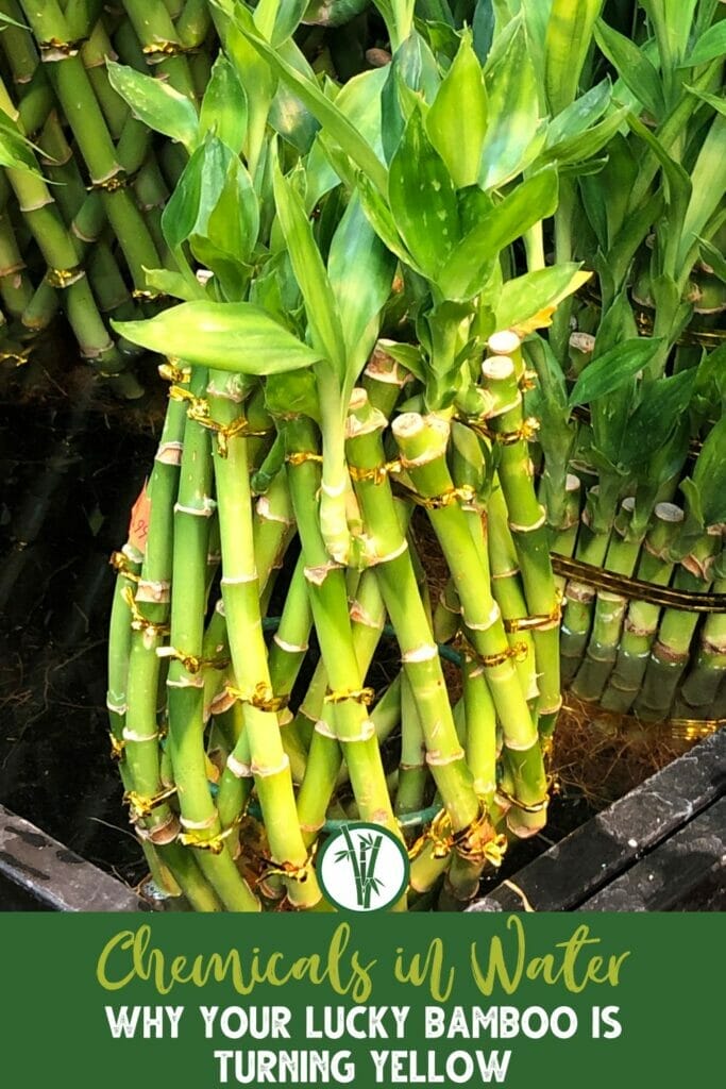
- range to the green leaf at (309, 273): 647 mm
- camera-to-green bamboo stalk at (184, 665) distance: 746 mm
- measured distance the plant tag at (140, 520) to the green bamboo stalk at (184, 665): 75 mm
